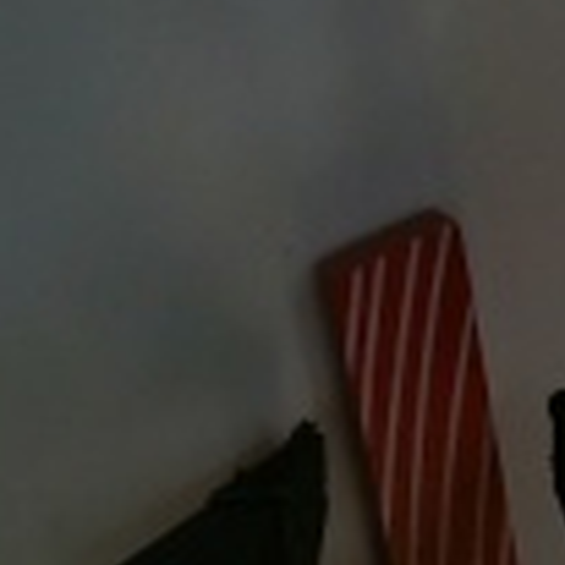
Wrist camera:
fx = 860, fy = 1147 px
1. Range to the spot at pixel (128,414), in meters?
0.154 m
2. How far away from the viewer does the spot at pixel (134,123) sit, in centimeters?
14.6 cm
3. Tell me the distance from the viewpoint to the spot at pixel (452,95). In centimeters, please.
15.7 cm
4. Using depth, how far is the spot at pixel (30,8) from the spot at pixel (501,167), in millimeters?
85 mm
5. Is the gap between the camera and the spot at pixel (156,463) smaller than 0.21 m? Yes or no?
yes
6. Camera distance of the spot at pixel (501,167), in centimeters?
16.2 cm
